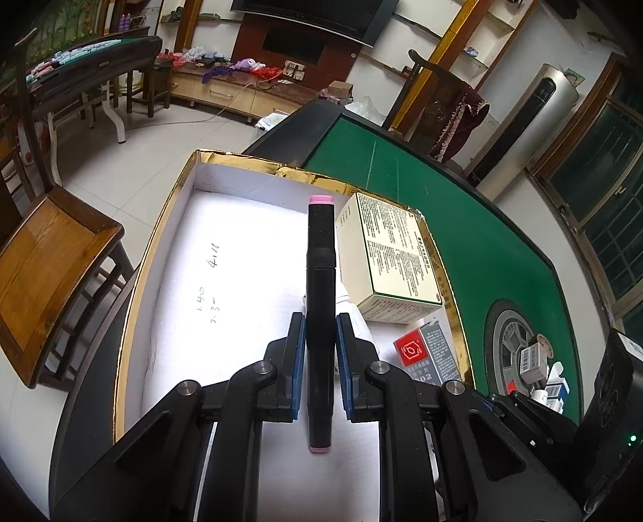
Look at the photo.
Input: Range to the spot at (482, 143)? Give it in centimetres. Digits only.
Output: 154.4
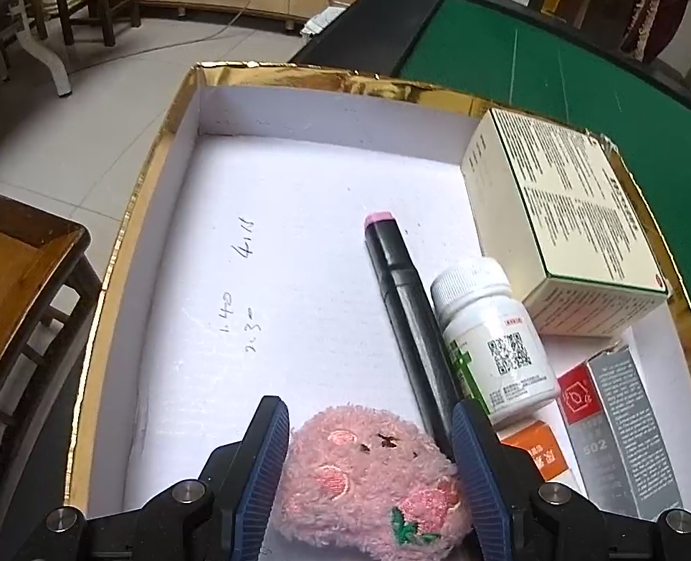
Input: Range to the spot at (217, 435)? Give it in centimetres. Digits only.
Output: 13.5
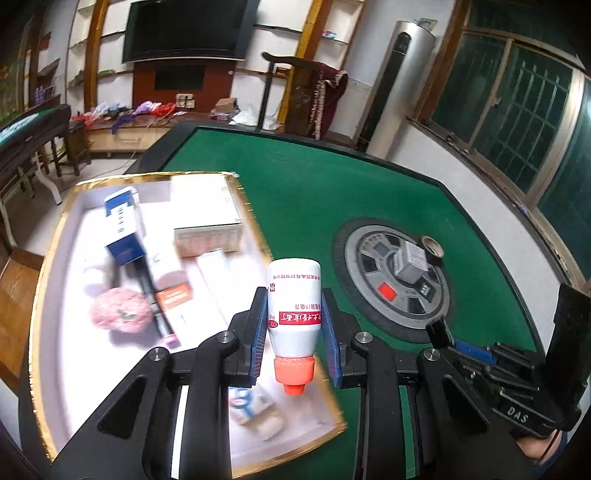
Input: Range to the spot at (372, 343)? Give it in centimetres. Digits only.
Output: 7.3
